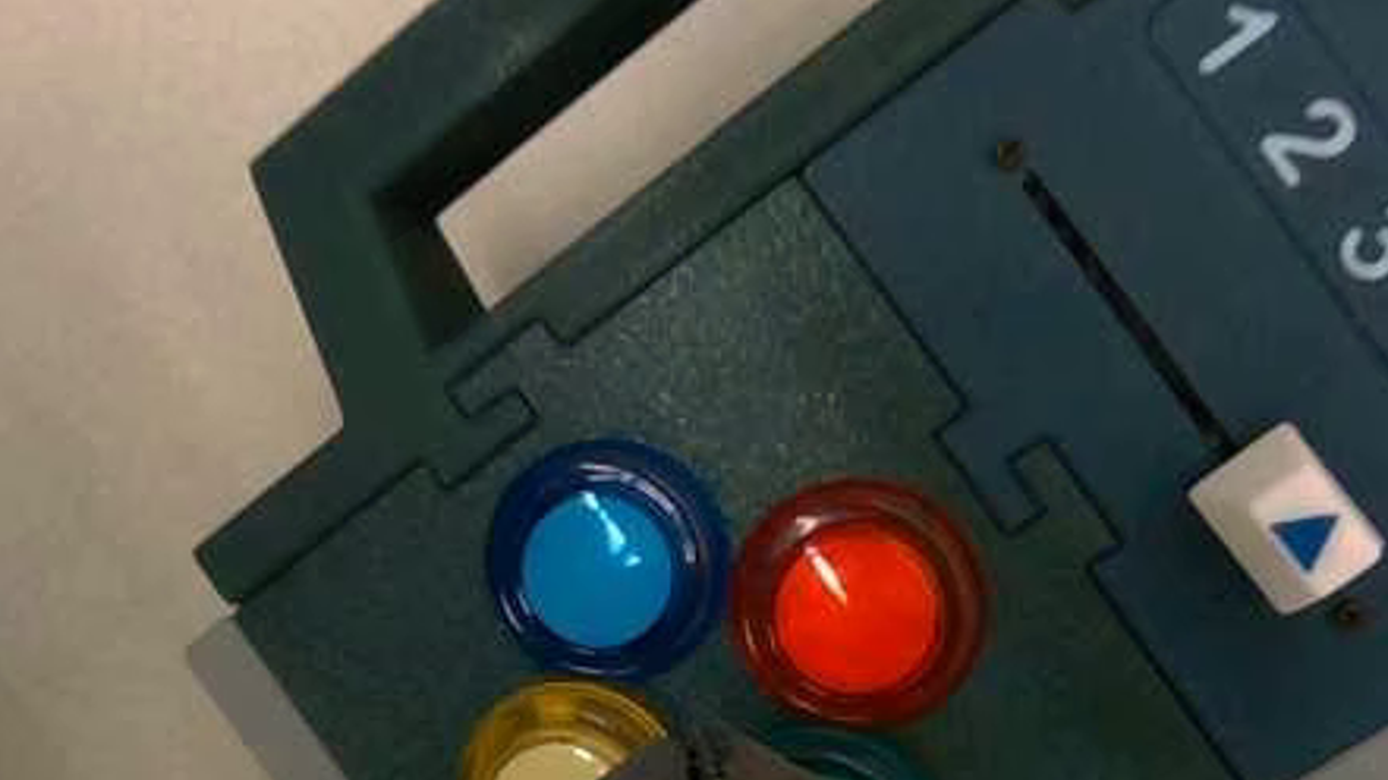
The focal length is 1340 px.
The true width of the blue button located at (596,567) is two centimetres.
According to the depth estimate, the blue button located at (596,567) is eighteen centimetres from the camera.
